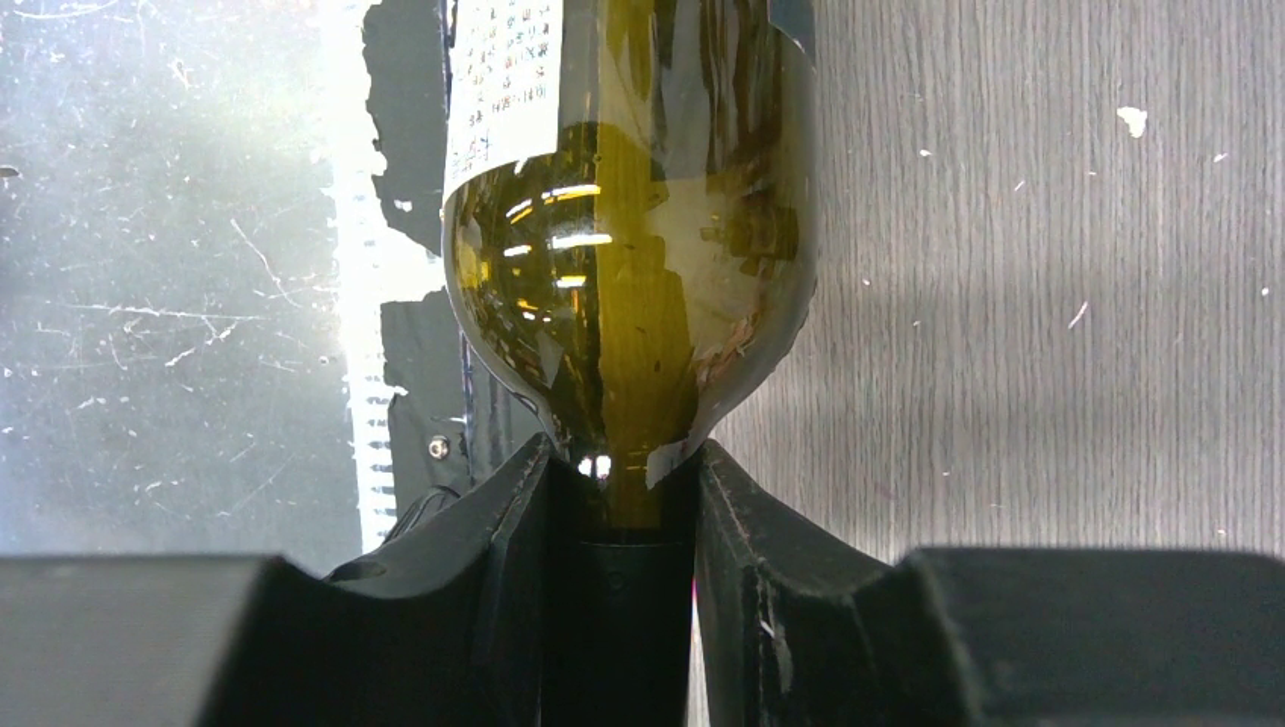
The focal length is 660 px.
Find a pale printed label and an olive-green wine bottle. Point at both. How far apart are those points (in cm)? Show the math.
Pale printed label: at (506, 53), depth: about 10.7 cm
Olive-green wine bottle: at (631, 243), depth: about 10.2 cm
Offset across the image: about 3.8 cm
Depth offset = 10.7 - 10.2 = 0.5 cm
Total distance = sqrt(offset across the image^2 + depth offset^2) = sqrt(3.8^2 + 0.5^2) = 3.8 cm
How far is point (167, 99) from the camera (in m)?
0.343
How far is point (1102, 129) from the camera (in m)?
0.216
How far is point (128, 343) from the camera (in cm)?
36.8
